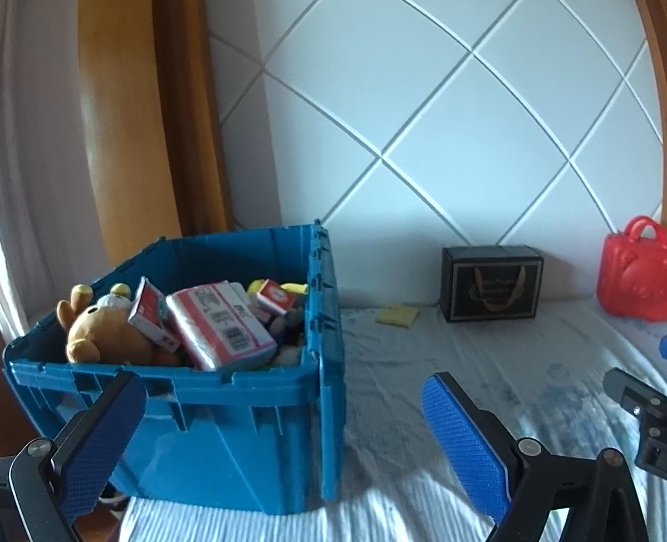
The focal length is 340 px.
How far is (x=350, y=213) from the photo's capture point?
97.1cm

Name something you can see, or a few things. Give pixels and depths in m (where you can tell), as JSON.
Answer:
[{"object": "blue plastic crate", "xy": [236, 429], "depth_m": 0.311}, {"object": "pink-and-white pack", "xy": [220, 326], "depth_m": 0.367}, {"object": "red bear-shaped case", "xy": [640, 273]}, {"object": "black gift box", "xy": [493, 282], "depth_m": 0.858}, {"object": "brown plush bear", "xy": [108, 329], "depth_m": 0.330}]

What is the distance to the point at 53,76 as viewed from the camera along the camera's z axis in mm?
888

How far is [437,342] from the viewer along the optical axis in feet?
2.72

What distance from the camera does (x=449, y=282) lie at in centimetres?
88.4

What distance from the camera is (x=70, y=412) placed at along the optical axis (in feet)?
1.01

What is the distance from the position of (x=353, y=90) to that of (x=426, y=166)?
289mm

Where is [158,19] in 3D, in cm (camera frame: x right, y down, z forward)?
(-46.1, -72.0, 68.1)

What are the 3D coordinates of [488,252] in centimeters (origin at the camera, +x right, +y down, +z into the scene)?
(43.3, -5.0, 88.6)

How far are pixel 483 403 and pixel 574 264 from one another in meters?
0.66

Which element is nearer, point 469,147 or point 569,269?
point 469,147

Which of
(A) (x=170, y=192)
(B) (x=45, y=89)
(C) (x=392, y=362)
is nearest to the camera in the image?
(C) (x=392, y=362)

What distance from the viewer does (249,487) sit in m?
0.36

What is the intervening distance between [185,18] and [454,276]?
3.341 feet

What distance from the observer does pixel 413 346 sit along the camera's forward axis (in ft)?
2.70

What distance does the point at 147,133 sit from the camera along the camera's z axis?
77.6cm

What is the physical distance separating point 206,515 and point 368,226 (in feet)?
2.68
